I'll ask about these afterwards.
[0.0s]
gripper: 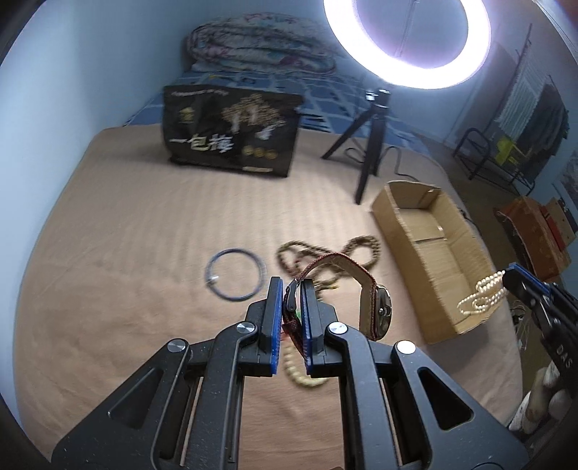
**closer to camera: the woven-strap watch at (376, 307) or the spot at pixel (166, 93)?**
the woven-strap watch at (376, 307)

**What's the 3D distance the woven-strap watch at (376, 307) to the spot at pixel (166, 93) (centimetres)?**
38.9 centimetres

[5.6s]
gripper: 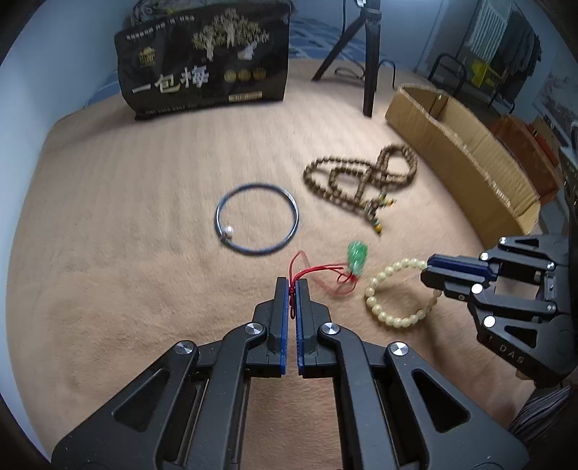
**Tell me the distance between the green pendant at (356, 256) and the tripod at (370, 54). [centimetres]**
28.8 centimetres

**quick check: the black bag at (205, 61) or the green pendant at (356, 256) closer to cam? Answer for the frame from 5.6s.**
the green pendant

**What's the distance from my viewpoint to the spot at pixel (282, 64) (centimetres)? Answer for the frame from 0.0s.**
82.1 centimetres

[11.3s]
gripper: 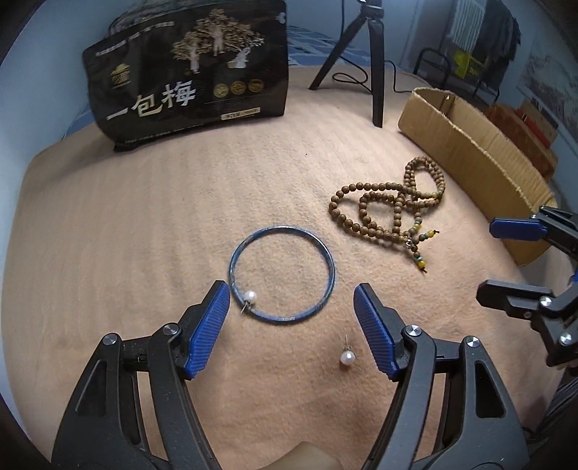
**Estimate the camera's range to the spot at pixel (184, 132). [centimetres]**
22.4 centimetres

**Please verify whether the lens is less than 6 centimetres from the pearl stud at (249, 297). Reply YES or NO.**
NO

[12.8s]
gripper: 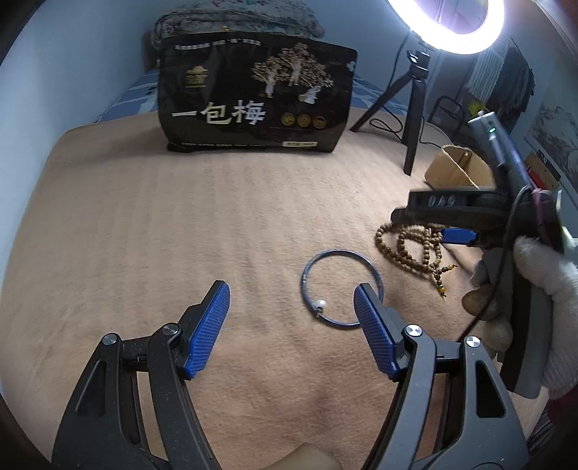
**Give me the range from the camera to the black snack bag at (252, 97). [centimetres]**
22.3 centimetres

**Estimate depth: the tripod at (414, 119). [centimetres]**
27.6 centimetres

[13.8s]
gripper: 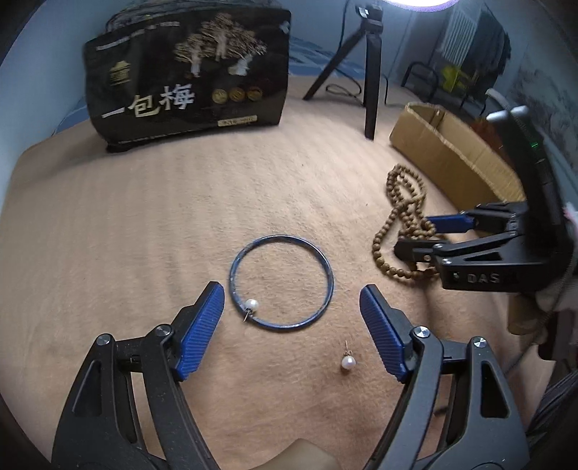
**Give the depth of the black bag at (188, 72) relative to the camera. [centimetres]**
17.2 centimetres

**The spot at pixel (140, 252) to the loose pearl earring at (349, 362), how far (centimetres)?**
16.2 centimetres

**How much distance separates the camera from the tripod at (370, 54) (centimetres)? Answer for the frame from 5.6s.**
23.5 centimetres

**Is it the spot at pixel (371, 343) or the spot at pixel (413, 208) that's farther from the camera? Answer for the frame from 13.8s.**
the spot at pixel (413, 208)

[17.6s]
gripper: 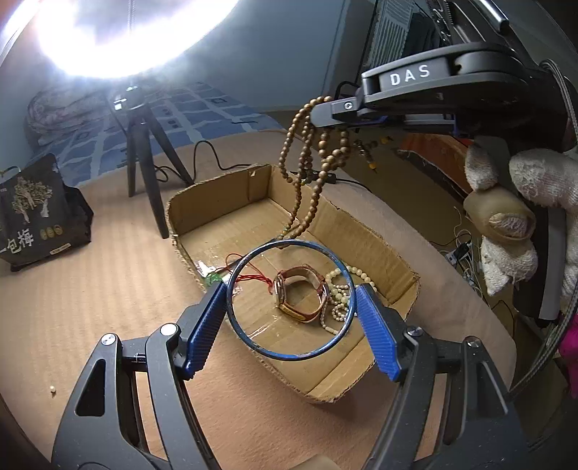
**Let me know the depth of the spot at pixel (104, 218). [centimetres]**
26.4 centimetres

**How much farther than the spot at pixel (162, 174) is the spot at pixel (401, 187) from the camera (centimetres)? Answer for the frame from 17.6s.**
77.5 centimetres

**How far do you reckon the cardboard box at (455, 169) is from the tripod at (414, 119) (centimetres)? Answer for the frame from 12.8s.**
10.1 centimetres

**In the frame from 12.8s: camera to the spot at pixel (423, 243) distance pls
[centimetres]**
21.4 centimetres

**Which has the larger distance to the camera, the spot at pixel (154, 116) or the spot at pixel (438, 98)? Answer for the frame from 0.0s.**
the spot at pixel (438, 98)

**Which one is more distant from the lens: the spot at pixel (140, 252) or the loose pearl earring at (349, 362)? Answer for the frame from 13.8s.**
the spot at pixel (140, 252)

